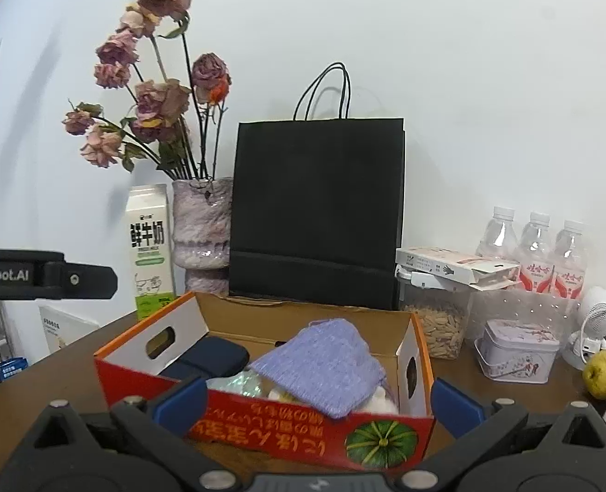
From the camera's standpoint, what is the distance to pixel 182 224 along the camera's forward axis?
0.534m

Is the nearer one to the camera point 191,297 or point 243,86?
point 191,297

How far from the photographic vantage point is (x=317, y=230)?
47.5 cm

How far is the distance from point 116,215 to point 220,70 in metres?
0.522

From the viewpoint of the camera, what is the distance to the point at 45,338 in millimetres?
1043

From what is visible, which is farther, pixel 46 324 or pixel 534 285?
pixel 46 324

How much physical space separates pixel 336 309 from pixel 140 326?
25.4 cm

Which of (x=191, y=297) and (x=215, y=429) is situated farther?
(x=191, y=297)

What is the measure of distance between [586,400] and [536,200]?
31.2 centimetres

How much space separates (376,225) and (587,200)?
0.368m

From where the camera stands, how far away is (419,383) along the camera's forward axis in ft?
0.978

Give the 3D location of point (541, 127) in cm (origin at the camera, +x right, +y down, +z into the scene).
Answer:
(37.0, -20.6, 42.9)

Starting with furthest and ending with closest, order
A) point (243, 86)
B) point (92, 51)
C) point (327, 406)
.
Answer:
point (92, 51) → point (243, 86) → point (327, 406)

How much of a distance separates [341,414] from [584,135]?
0.559 m

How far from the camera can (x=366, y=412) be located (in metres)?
0.230

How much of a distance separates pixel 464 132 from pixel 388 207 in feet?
0.677

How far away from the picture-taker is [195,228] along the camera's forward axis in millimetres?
527

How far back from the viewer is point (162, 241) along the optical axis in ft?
1.777

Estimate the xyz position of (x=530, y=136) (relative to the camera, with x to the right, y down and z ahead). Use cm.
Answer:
(35.2, -18.8, 44.0)

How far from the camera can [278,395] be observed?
25.5cm

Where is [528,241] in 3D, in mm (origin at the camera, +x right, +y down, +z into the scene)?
(346, -19, 450)

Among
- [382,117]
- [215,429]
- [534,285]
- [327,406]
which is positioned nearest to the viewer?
[327,406]

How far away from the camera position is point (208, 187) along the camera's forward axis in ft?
1.698
